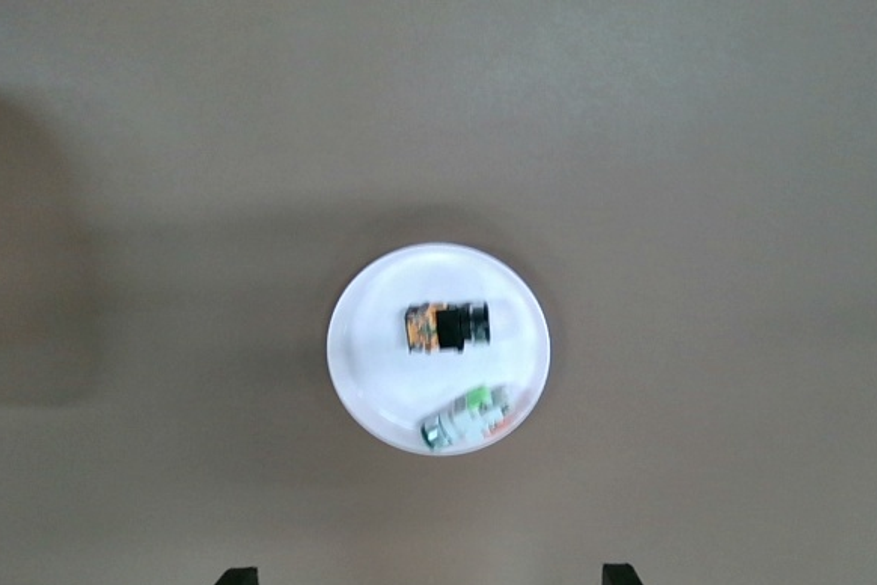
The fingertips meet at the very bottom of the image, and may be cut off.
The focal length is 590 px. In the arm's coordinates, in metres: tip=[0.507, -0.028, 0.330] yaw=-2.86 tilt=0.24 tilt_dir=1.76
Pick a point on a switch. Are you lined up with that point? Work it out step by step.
Switch: at (446, 326)
Spot straight below the gripper: (460, 292)
Gap right in the image ≈ -0.011 m
Gap up in the image ≈ -0.024 m
Image right, in the arm's axes = (cos(yaw), sin(yaw)) = (cos(-2.86), sin(-2.86)) = (-0.961, -0.278)
Image up, in the arm's axes = (-sin(yaw), cos(yaw)) = (0.278, -0.961)
Move = gap right × image right + gap up × image up = -0.011 × (-0.961, -0.278) + (-0.024) × (0.278, -0.961) = (0.004, 0.026) m
New position = tip + move = (0.507, -0.028) + (0.004, 0.026) = (0.511, -0.002) m
Length of the move = √(0.004² + 0.026²) = 0.026 m
Lined up (within 0.02 m)? 0.026 ≥ 0.02, so no
